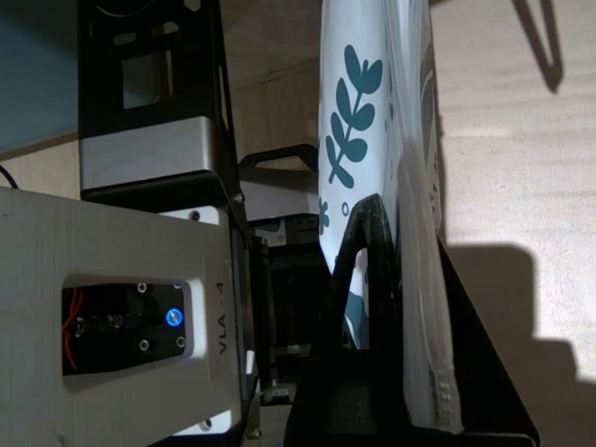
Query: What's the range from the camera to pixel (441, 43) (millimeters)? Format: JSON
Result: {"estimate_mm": 262}
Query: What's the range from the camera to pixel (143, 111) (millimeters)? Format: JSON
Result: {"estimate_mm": 477}
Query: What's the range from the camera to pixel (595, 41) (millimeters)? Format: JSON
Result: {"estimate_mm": 228}
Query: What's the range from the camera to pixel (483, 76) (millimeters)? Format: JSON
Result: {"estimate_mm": 249}
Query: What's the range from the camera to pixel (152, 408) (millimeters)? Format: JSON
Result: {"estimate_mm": 305}
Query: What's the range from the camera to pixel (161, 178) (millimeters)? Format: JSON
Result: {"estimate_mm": 454}
